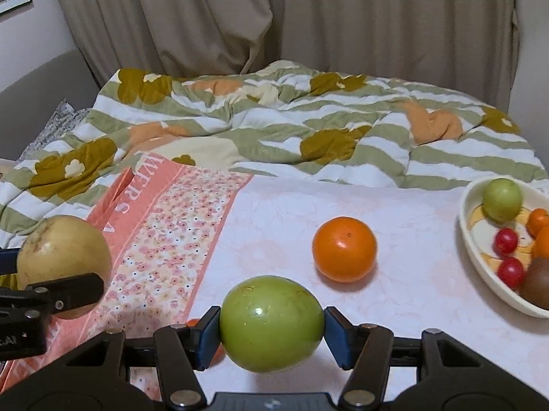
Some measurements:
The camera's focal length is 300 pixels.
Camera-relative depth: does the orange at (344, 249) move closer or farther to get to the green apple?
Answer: closer
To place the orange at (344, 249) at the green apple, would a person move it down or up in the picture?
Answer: down
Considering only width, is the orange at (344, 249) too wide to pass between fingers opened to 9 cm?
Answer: No.
